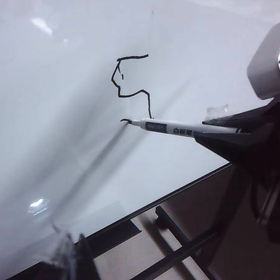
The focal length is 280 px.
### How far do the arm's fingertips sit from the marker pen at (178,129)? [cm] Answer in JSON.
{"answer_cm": 22.7}

